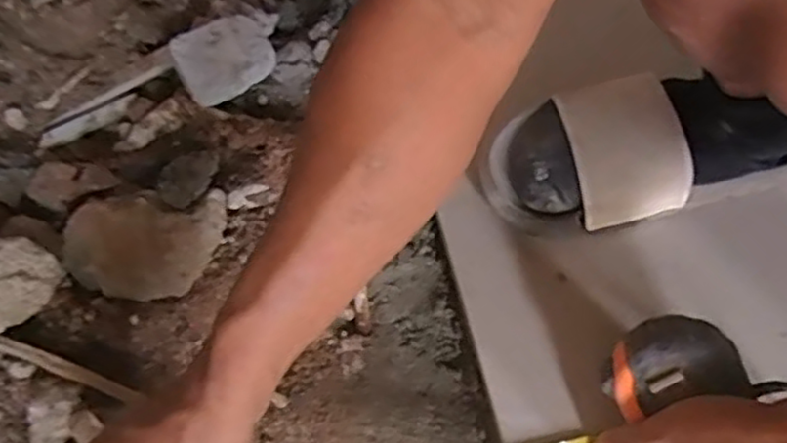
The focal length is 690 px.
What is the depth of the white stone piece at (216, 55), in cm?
56.0
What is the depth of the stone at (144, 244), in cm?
48.8
